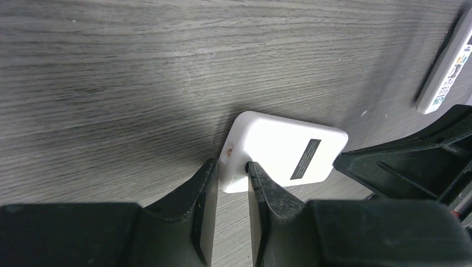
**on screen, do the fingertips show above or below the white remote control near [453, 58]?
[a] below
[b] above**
[a] below

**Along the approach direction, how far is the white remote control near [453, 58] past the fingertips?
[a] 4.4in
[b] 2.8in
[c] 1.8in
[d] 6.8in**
[d] 6.8in

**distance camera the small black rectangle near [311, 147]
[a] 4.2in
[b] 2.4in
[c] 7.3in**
[c] 7.3in

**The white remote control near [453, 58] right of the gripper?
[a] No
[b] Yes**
[b] Yes

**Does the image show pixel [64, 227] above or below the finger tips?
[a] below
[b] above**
[a] below

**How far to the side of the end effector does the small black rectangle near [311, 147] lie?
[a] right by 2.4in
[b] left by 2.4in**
[a] right by 2.4in

